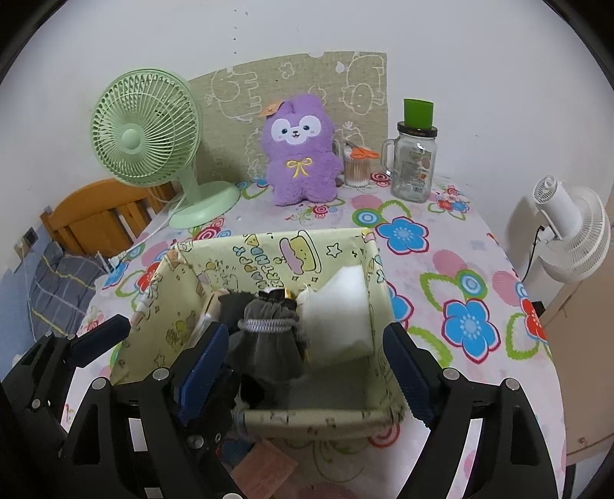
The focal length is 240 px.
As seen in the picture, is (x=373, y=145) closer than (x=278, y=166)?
No

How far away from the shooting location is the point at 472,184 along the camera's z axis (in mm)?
478

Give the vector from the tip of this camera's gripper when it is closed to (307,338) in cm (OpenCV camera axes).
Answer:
(0.1, 1.6, 2.9)

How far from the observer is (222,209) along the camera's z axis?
17.50 inches

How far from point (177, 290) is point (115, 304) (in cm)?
21.5

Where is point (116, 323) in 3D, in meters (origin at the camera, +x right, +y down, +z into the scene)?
(-0.132, 0.043, 0.122)

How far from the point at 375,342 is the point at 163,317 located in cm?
17.8

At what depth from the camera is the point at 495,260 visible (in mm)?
272

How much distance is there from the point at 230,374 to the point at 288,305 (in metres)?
0.069

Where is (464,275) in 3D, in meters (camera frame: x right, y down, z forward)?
(0.214, 0.016, 0.264)

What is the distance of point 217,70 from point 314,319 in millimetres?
526

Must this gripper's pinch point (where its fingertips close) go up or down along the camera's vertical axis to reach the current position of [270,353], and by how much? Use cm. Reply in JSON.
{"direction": "down", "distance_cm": 2.1}

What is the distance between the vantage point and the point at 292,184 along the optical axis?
39.8cm

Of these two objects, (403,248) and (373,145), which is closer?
(403,248)

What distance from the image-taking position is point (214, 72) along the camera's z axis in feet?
1.171

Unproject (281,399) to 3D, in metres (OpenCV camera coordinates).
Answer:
(-0.022, 0.122, 0.186)

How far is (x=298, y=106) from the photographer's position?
1.263 ft

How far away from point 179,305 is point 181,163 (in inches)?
10.17

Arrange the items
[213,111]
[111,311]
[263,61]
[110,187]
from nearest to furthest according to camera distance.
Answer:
[111,311] < [263,61] < [213,111] < [110,187]

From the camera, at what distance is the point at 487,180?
1.511ft

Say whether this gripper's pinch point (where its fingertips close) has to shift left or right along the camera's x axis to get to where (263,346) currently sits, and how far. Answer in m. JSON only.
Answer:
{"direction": "left", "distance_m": 0.028}

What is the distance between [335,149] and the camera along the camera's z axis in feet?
1.411

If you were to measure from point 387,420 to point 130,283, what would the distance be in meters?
0.422

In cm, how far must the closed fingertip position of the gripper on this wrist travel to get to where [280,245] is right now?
9.7

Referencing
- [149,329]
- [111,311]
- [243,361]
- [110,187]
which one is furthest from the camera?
[110,187]

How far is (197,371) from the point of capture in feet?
0.251
